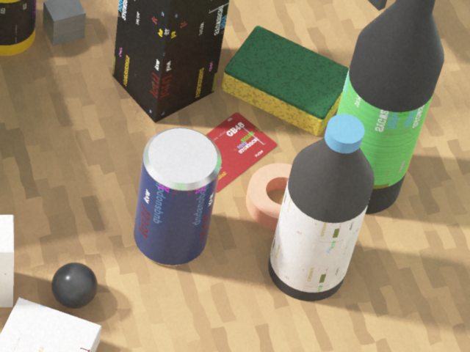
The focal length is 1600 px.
- distance from camera to the can seen at (176, 196)?
- 1.33 m
- distance from camera to the ball seen at (74, 285)?
- 1.35 m
- distance from camera to the block seen at (63, 20)?
- 1.54 m
- distance from camera to the card seen at (239, 147)?
- 1.51 m
- distance from camera to pixel (406, 185)?
- 1.51 m
